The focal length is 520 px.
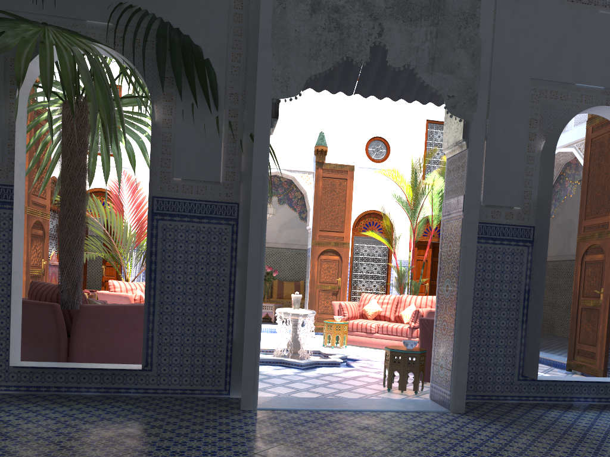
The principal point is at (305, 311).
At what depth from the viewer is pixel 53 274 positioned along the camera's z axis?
6.30 m

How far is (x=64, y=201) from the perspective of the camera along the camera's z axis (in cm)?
313

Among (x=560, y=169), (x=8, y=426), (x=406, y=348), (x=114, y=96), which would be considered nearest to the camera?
(x=8, y=426)

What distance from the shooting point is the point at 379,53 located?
3423 millimetres

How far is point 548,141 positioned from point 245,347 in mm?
2210

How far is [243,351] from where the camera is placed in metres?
3.00

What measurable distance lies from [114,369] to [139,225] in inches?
155

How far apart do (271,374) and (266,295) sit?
4.35 m

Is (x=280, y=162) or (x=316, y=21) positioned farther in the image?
(x=280, y=162)

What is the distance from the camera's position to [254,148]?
265cm

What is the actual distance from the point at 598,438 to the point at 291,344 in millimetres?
3109

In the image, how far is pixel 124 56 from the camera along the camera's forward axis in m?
2.79

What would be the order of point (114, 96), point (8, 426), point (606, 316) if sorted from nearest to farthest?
point (8, 426) → point (114, 96) → point (606, 316)

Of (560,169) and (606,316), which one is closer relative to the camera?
(606,316)

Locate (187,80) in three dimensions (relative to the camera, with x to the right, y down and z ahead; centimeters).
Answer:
(-62, -122, 276)

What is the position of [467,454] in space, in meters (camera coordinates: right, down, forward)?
(0.68, 0.60, 2.18)

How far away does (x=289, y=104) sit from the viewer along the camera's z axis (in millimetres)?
7500

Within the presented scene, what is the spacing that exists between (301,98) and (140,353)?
514 centimetres

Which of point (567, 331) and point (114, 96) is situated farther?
point (567, 331)

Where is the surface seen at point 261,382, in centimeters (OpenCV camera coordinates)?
(-33, 54, 394)

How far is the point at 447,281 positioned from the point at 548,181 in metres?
0.88

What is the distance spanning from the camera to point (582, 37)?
3.20 meters

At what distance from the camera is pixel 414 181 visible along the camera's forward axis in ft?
22.1
